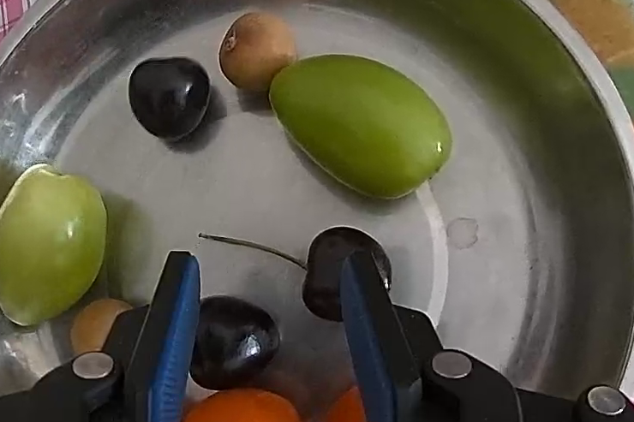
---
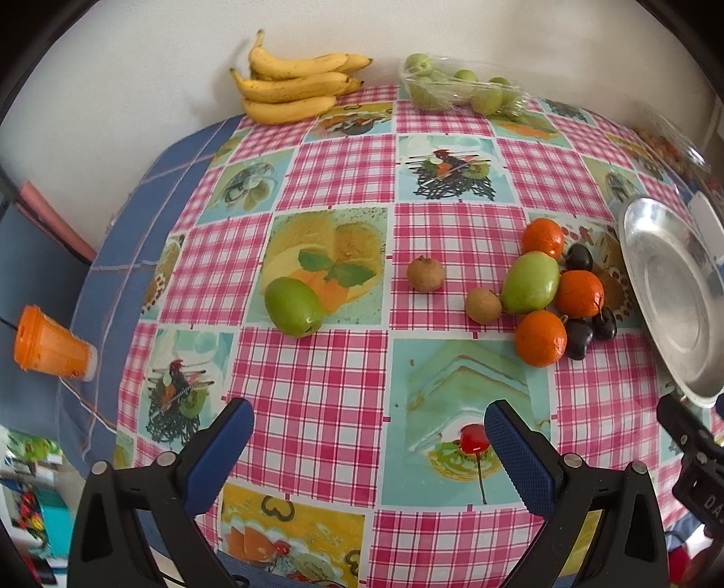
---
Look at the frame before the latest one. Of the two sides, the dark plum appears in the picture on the left.
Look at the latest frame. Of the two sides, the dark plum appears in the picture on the right.
